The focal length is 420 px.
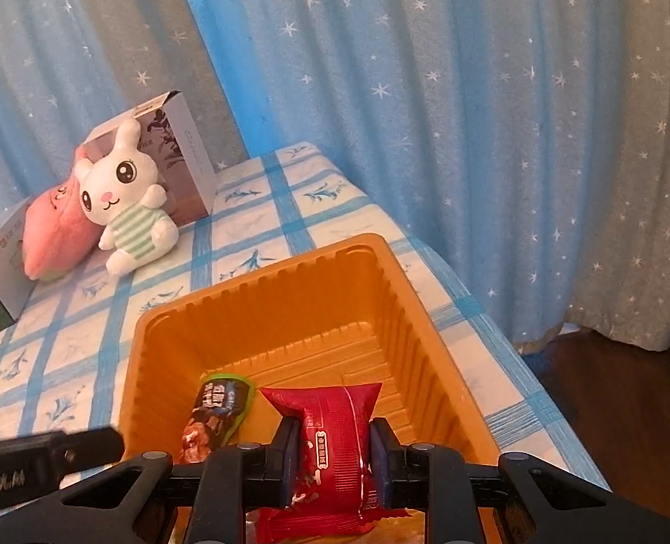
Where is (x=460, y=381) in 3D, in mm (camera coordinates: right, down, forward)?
(67, 57, 215)

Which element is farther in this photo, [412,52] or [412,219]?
[412,219]

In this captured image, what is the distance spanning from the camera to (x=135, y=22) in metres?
0.588

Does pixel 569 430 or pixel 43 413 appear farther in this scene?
pixel 43 413

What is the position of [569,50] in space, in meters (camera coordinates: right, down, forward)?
(0.452, -0.450, 0.669)

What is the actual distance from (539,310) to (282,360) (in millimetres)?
937

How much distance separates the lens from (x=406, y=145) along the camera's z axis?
78.6cm

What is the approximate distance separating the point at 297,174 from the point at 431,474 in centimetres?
61.4

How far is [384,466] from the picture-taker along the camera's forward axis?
97 mm

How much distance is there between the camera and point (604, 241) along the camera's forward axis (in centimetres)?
96.3

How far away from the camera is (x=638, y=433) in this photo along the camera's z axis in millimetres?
889

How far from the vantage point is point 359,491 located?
11.5 cm

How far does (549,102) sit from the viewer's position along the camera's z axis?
749mm

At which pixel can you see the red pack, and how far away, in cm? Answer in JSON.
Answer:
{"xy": [335, 445], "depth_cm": 12.5}

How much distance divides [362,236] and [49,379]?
0.392 meters

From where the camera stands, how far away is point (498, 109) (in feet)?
2.486

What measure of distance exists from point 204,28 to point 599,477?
83.2cm

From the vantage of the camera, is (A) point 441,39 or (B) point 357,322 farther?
(A) point 441,39
